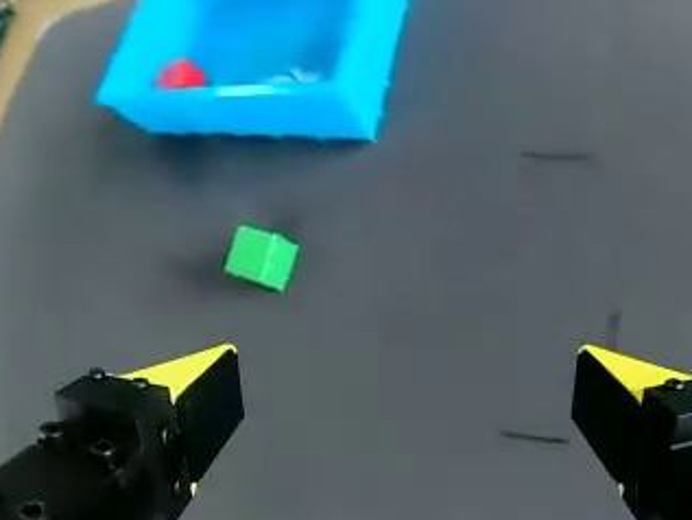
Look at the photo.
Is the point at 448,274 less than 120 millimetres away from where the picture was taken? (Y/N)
N

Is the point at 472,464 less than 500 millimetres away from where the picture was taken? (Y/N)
Y

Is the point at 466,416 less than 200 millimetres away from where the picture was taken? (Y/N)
N

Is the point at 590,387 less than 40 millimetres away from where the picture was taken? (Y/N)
N

